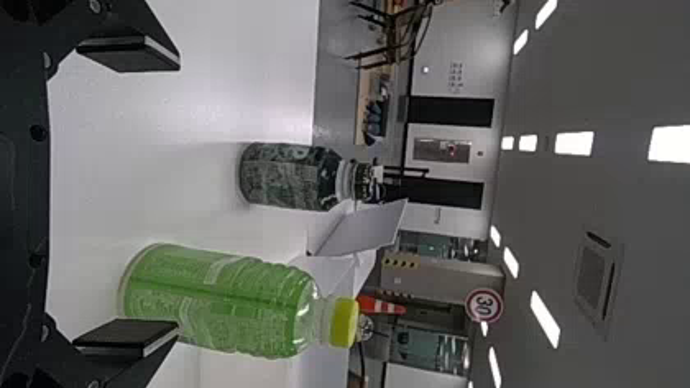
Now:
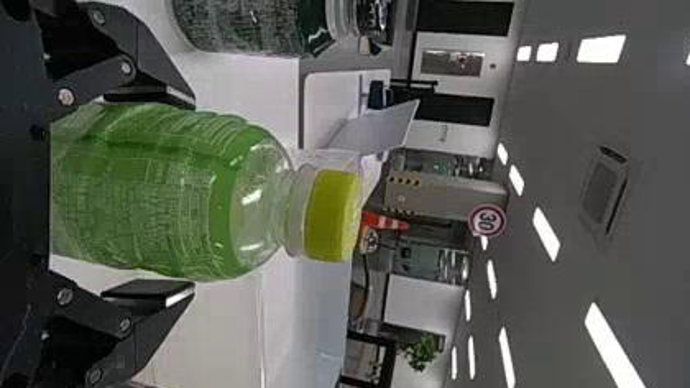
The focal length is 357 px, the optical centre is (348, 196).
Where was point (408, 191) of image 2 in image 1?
[404, 273]
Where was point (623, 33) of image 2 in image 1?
[591, 130]
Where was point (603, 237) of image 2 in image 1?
[601, 323]
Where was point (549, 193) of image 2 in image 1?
[544, 276]
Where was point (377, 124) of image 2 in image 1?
[371, 218]
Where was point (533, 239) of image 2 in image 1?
[532, 324]
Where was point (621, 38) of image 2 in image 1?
[590, 134]
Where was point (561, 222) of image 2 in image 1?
[558, 307]
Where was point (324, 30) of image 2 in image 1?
[333, 195]
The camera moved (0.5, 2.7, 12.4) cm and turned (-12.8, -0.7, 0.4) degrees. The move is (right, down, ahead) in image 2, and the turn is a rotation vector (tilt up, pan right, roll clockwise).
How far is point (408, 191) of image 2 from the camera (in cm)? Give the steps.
In image 1: (404, 273)
Lens distortion: small
Corrected for the turn = (404, 273) rotated by (12.8, 0.7, -0.4) degrees = (407, 192)
Disparity in x = 407 - 408 = -1 px, too small to triangulate
Depth by eye ≈ 793.5 cm
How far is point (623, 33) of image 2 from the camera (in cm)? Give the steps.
In image 1: (591, 130)
Lens distortion: small
Corrected for the turn = (591, 130) rotated by (12.8, 0.7, -0.4) degrees = (614, 40)
Disparity in x = 614 - 623 = -9 px, too small to triangulate
Depth by eye ≈ 359.2 cm
